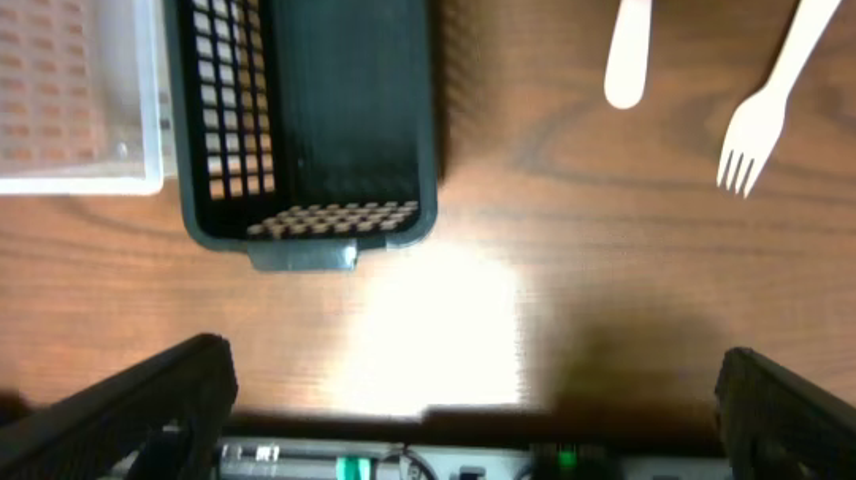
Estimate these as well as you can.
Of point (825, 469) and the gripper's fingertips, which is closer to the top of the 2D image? The gripper's fingertips
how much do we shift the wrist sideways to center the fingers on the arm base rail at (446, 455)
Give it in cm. 1.6cm to the left
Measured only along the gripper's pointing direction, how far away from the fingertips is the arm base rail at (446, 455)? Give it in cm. Approx. 14.3cm
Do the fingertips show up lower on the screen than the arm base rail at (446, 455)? No
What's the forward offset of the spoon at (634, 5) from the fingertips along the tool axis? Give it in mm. Approx. 241mm
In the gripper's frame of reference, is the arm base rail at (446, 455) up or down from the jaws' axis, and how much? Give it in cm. 20.1cm down
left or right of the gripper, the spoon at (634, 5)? Right
